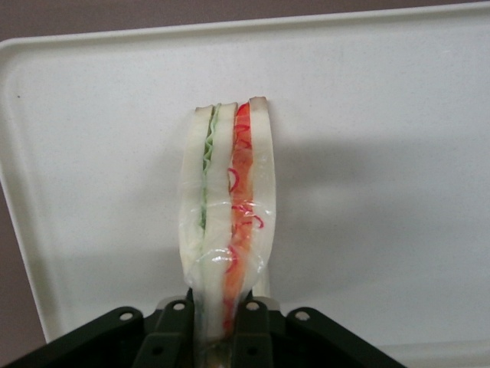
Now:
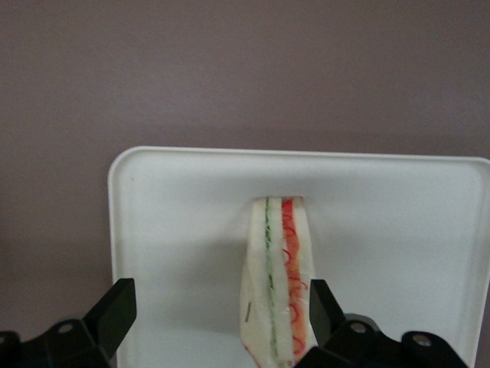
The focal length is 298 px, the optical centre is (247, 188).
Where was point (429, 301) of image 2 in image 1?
[468, 237]
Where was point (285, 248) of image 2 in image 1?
[231, 166]
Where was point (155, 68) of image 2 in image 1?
out of view
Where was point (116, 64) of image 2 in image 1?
out of view
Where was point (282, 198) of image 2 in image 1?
[237, 104]
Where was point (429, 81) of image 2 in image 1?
out of view
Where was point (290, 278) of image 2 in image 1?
[239, 208]
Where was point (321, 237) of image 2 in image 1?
[300, 156]
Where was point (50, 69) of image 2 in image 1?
out of view
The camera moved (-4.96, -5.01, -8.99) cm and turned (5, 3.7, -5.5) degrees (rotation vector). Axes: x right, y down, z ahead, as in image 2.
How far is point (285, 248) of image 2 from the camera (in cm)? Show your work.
Match in image 1: (231, 166)
Lens distortion: small
Corrected for the turn = (231, 166) rotated by (-5, -3.7, 5.5) degrees = (213, 190)
Disparity in x = 213 − 285 = -72 px
Pixels from centre = 213 − 247 = -34 px
Depth = (focal length × move right − pixels from centre × move ahead) / disparity = (298 × (-4.96) − (-34) × (-8.99)) / (-72) = (-1478.08 − 305.66) / (-72) = -1783.74 / (-72) = 24.8 cm
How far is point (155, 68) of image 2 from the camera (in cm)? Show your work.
Match in image 1: out of view, so can't triangulate
Depth by eye ≈ 26.8 cm
